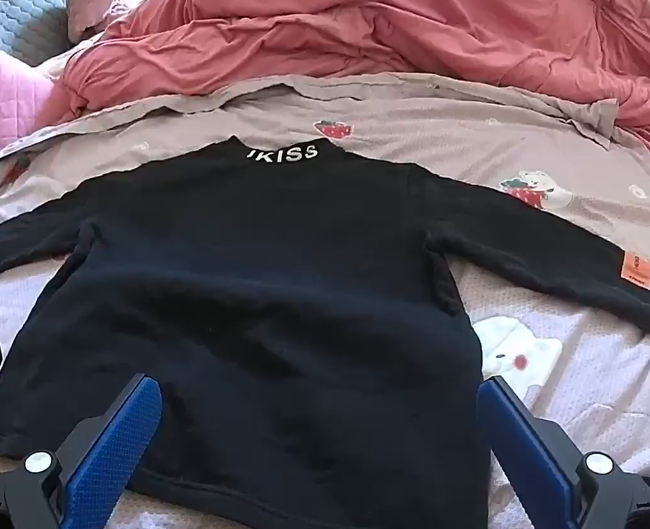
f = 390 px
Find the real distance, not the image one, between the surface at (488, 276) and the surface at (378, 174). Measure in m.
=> About 0.193 m
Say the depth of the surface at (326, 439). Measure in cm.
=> About 23.6 cm
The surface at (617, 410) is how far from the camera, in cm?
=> About 22.8 cm
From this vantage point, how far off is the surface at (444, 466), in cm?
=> About 21.6 cm
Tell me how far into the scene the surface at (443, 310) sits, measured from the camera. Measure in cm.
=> About 32.0 cm
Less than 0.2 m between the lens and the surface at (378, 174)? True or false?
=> False
